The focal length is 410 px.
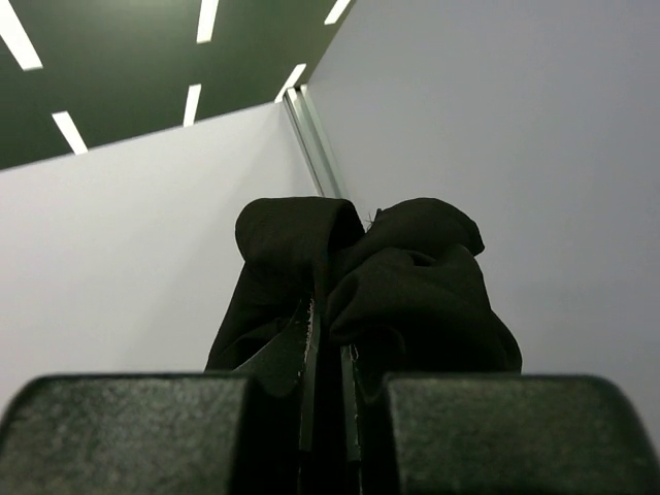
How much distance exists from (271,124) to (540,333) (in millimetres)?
438

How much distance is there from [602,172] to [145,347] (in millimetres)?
492

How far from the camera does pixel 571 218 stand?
30.7cm

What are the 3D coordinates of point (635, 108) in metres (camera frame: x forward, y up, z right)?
(0.254, 0.091, 0.192)

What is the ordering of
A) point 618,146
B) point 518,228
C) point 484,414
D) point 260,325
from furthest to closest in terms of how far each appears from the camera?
1. point 518,228
2. point 618,146
3. point 260,325
4. point 484,414

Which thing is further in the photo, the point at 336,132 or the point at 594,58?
the point at 336,132

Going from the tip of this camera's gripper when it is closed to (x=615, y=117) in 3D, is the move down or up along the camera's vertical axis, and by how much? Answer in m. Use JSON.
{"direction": "up", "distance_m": 0.109}

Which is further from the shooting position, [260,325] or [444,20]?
[444,20]

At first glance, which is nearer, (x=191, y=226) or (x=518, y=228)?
(x=518, y=228)

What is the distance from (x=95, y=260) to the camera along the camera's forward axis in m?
0.494

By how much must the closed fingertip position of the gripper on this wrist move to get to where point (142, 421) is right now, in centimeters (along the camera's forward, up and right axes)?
(-11.8, 0.6, -1.3)

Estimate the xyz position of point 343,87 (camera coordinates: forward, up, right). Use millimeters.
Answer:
(523, 214, 13)

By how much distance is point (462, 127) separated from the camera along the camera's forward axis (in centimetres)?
37.6

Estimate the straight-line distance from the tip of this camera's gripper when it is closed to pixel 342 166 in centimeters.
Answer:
43.2

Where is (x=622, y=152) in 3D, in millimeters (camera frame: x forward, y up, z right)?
(267, 67, 193)

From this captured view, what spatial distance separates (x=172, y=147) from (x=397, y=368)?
0.542 m

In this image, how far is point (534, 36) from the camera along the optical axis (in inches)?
11.84

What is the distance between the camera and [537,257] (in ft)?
1.111

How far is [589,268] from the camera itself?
30.3 centimetres

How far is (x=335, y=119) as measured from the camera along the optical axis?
1.817 feet

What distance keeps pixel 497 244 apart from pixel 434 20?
21.9 cm

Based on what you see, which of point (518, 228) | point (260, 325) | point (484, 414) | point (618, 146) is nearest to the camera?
point (484, 414)

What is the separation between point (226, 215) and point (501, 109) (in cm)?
36.1

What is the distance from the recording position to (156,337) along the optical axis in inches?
19.15

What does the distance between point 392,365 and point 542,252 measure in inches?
11.76

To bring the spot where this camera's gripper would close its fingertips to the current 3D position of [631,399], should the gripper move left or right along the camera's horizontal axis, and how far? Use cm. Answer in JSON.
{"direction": "right", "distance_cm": 2.6}

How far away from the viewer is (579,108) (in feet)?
0.933
